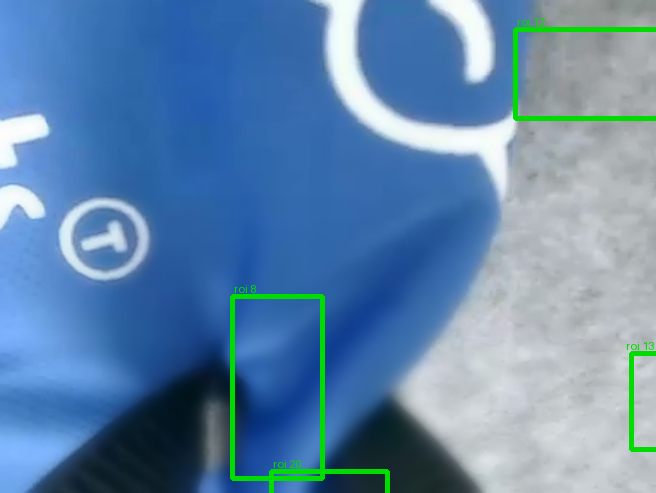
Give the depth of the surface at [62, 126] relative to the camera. 0.090 m.
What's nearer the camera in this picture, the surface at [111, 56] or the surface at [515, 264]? The surface at [111, 56].
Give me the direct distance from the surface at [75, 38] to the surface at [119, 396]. 0.063 m.
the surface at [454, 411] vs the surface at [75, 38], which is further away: The surface at [454, 411].
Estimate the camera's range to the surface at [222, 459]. 0.119 m.
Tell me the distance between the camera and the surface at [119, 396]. 0.118 m.
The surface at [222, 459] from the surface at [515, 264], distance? 0.062 m.
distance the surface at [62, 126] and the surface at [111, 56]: 0.012 m.
